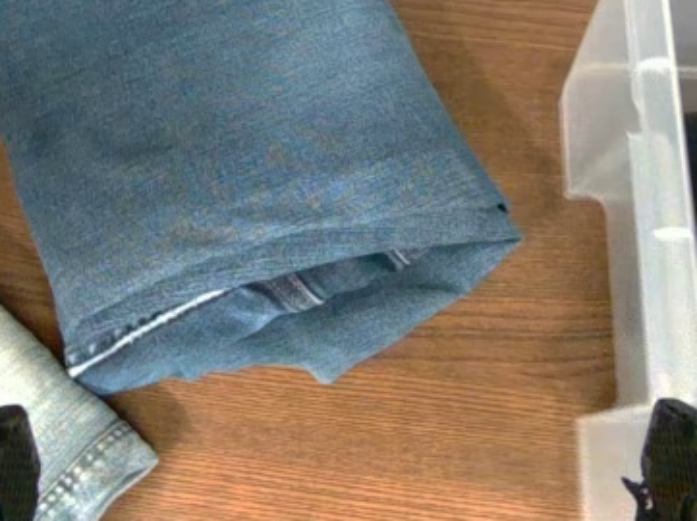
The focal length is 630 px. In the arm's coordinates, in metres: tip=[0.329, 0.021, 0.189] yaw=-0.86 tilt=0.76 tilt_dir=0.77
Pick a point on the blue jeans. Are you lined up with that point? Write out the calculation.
Blue jeans: pixel (263, 205)
Spot straight below the gripper: (365, 418)
Gap right in the picture ≈ -0.039 m
Gap up in the picture ≈ 0.081 m
Picture right, in the arm's axes = (cos(yaw), sin(yaw)) = (cos(-0.86), sin(-0.86)) = (0.652, -0.758)
Picture up, in the arm's axes = (-sin(yaw), cos(yaw)) = (0.758, 0.652)
Move = gap right × picture right + gap up × picture up = -0.039 × (0.652, -0.758) + 0.081 × (0.758, 0.652) = (0.036, 0.082) m
New position = tip + move = (0.329, 0.021) + (0.036, 0.082) = (0.365, 0.103) m
Distance to move = √(0.036² + 0.082²) = 0.090 m
Lined up (within 0.02 m)? 0.090 ≥ 0.02, so no
